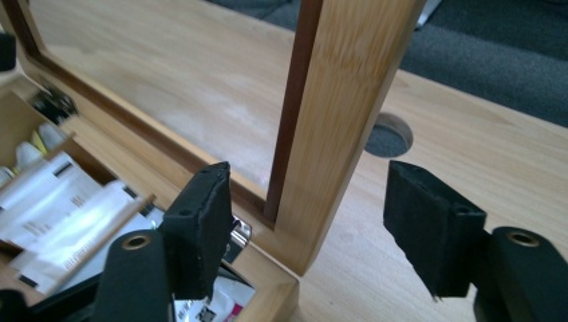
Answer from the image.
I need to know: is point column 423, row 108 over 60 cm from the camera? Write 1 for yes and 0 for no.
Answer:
0
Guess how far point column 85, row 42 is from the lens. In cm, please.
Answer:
33.8
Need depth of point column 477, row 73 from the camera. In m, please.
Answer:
1.223
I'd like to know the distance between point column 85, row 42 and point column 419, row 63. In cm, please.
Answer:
127.8
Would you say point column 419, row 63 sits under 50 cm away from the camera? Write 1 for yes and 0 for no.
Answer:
0
